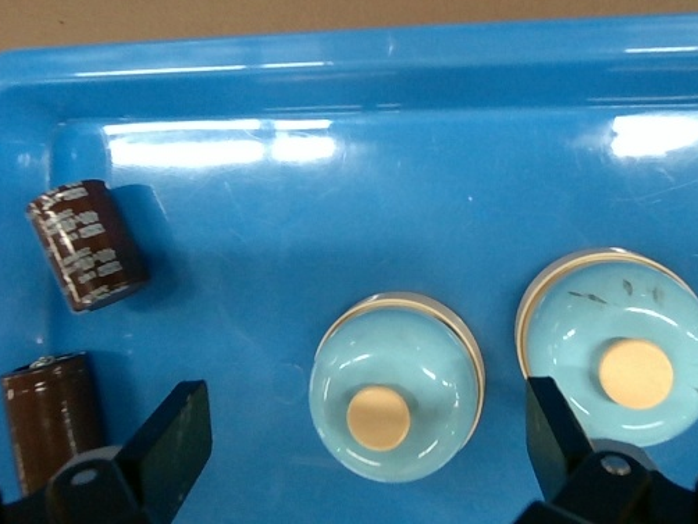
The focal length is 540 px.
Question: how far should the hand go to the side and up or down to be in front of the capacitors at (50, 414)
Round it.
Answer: Left: 5in / down: 1in

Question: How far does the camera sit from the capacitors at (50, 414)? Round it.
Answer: 8in

